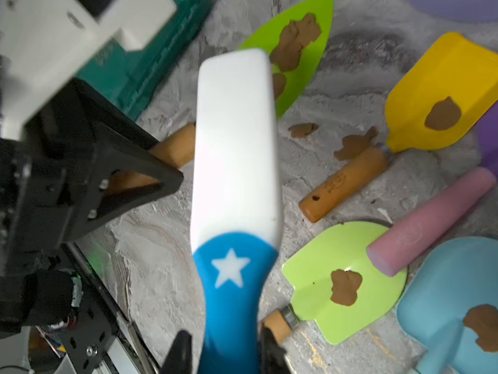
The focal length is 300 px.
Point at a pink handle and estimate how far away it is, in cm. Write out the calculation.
Location: (424, 225)
Endpoints: (375, 265), (490, 170)
Apparent size = sqrt((490 - 375)^2 + (265 - 170)^2) = 149 px
Real size ≈ 10.5 cm
Distance from the camera = focal length * real size / apparent size = 300 * 10.5 / 149 = 21.1 cm
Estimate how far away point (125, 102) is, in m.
0.432
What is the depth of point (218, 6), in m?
0.452
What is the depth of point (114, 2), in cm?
12.0
